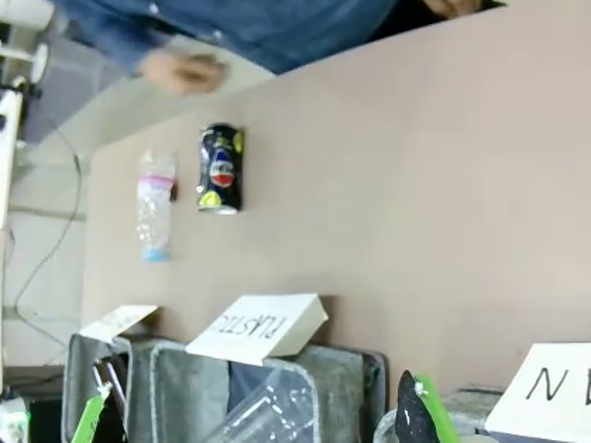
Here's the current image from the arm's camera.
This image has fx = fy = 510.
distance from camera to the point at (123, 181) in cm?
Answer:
~92.7 centimetres
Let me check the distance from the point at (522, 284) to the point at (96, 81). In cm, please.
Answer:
~359.6 centimetres
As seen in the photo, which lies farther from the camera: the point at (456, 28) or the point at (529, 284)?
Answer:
The point at (456, 28)
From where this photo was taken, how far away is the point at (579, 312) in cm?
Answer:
~35.5 centimetres
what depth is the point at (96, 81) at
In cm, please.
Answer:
~343.2 centimetres
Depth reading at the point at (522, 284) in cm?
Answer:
~39.4 centimetres
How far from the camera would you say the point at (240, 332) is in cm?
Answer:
~51.7 centimetres
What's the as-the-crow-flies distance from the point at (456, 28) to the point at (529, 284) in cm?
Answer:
~24.8 centimetres
